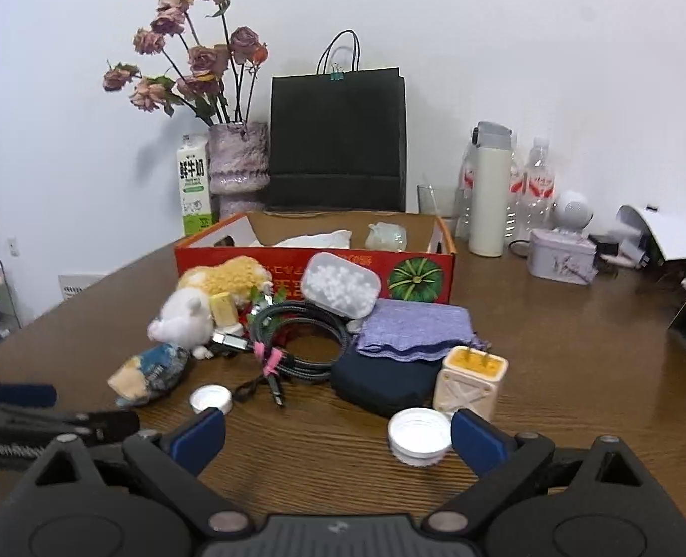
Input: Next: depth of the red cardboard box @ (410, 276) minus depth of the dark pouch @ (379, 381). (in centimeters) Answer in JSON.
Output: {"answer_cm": 14.0}
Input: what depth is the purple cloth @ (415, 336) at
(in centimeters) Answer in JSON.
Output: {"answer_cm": 27.1}
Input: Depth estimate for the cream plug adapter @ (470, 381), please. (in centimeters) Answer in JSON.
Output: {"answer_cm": 21.0}
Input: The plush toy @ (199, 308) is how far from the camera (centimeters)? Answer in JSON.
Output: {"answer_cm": 31.6}
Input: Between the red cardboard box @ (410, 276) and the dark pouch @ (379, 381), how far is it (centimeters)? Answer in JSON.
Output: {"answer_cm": 16.3}
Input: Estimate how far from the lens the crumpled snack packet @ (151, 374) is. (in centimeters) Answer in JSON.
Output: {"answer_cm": 26.0}
